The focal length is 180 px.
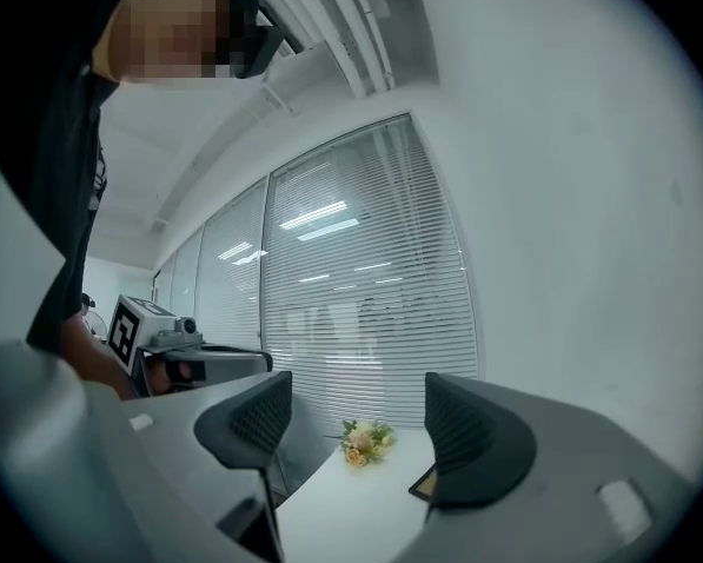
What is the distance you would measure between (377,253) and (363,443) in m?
0.761

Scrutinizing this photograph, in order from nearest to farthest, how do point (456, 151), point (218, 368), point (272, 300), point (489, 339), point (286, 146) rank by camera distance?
point (218, 368), point (489, 339), point (456, 151), point (272, 300), point (286, 146)

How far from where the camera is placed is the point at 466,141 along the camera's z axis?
68.7cm

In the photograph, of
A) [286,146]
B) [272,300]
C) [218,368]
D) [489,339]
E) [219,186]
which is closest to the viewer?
[218,368]

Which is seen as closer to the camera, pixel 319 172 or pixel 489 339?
pixel 489 339

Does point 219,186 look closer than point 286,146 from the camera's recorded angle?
No

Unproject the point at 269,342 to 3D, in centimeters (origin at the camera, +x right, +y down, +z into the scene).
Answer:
(-49.3, 36.1, 97.8)

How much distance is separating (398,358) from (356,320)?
0.250 meters

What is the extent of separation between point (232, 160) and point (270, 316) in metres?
1.994

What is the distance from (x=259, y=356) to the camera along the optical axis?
15.8cm

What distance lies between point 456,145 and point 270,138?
1.666m

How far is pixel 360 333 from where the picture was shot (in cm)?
78.1

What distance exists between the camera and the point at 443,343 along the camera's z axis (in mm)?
646

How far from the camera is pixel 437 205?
74.2 cm

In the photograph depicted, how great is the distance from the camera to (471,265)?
2.064ft

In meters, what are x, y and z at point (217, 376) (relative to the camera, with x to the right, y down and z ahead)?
(-0.125, 0.088, 0.131)

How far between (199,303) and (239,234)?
0.829 metres

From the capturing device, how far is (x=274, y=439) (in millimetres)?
62

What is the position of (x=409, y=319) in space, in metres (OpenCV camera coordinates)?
(0.242, 0.160, 0.714)

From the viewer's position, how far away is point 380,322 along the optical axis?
758 millimetres

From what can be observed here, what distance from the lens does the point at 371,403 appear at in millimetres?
701

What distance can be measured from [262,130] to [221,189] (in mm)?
807

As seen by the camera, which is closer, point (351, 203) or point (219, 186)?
point (351, 203)
